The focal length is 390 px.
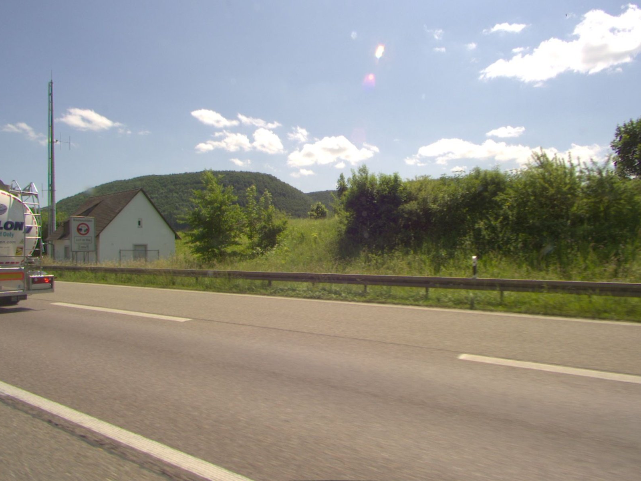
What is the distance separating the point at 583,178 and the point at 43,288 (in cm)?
1708

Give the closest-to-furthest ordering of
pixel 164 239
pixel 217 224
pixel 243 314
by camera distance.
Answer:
1. pixel 243 314
2. pixel 217 224
3. pixel 164 239

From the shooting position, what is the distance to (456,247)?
15.5 metres

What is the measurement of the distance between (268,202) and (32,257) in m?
15.8

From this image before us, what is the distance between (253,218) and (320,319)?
16.4 meters

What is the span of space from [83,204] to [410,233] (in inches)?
1457

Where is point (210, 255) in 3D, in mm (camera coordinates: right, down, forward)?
(-7055, 958, 25376)

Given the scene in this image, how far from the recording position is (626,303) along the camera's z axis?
344 inches

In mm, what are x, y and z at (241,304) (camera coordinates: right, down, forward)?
(-2298, 1797, 11542)

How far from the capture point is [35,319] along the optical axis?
903cm

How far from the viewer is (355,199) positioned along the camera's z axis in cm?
1911

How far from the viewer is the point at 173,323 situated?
837 centimetres

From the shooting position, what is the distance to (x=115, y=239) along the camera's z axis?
33641 millimetres

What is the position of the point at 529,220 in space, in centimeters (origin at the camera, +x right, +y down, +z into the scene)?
(841, -76, 1556)

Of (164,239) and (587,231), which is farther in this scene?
(164,239)

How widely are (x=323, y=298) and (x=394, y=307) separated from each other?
2588 mm

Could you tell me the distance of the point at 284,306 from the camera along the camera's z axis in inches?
432

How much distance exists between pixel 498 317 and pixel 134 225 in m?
33.1

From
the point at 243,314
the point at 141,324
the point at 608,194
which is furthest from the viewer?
the point at 608,194

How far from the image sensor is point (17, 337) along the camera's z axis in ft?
23.2

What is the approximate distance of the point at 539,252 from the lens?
1377 centimetres

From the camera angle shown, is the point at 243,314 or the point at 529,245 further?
the point at 529,245
